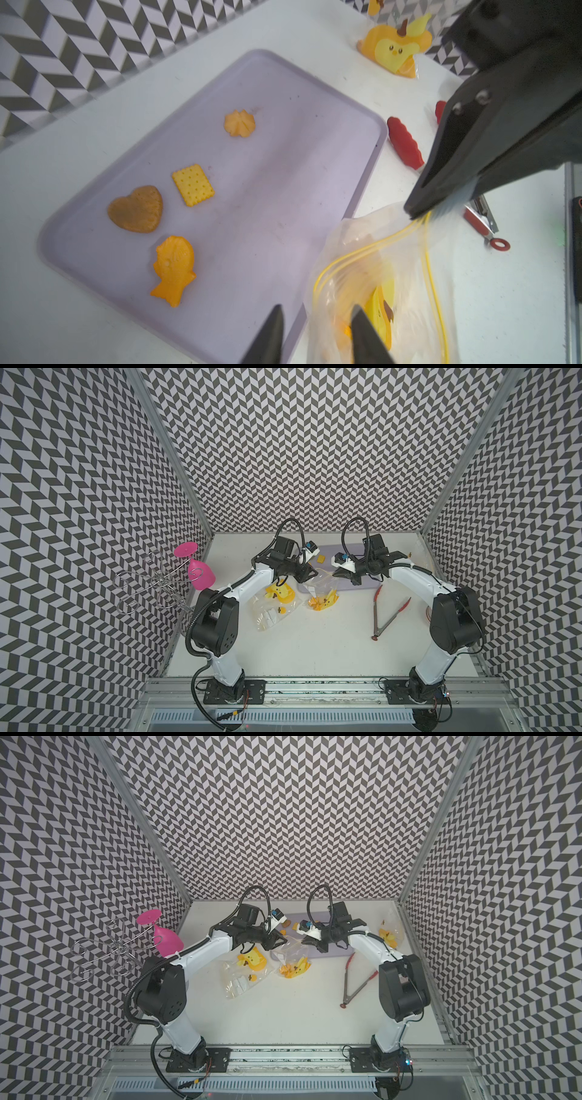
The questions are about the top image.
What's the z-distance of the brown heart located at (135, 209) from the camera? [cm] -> Its depth is about 23.6 centimetres.
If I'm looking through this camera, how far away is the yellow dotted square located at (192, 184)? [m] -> Estimated at 0.262 metres.
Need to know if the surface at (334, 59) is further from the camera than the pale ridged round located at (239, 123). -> yes
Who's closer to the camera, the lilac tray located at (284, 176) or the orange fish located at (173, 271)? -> The nearer one is the orange fish.
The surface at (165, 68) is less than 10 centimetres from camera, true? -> no
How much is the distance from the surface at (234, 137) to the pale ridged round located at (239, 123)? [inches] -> Best guess: 0.9 inches.
